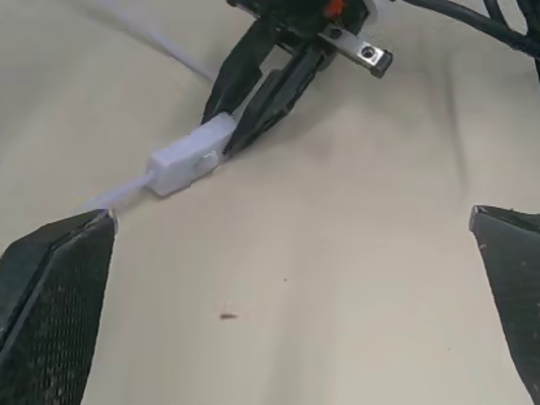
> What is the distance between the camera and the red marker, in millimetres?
I can't spot any red marker.
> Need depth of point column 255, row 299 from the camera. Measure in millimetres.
Maybe 230 mm.
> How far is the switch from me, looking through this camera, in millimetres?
It's about 253 mm away.
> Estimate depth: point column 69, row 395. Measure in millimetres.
That's 76 mm.
